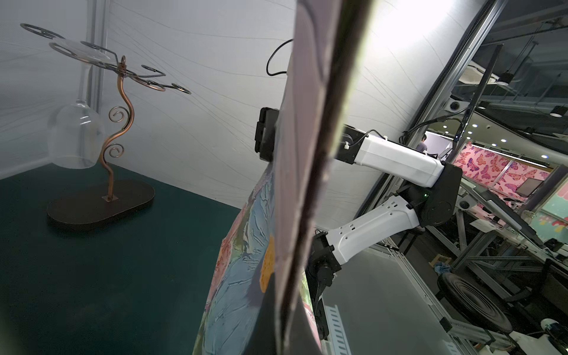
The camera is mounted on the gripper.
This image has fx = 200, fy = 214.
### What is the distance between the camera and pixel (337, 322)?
About 47.8 cm from the camera.

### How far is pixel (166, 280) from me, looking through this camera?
About 40.5 cm from the camera.

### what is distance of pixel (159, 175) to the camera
Its depth is about 71.6 cm.

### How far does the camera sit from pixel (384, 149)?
I'd say 37.1 cm.

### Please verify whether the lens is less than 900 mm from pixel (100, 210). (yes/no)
yes

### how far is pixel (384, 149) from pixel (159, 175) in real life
Roughly 71.9 cm in a straight line.

